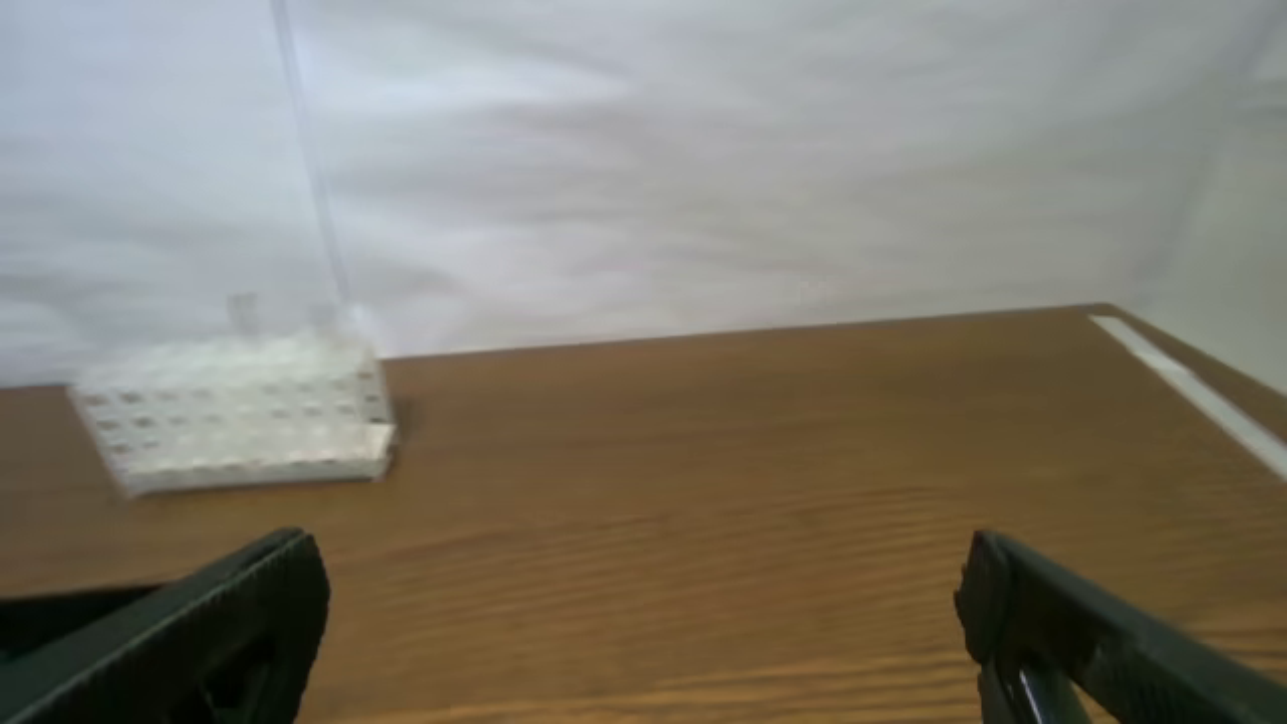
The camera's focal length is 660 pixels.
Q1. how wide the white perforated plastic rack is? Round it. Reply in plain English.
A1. Width-wise, the white perforated plastic rack comes in at 10 cm.

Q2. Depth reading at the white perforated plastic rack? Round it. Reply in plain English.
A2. From where the picture was taken, the white perforated plastic rack is about 43 cm away.

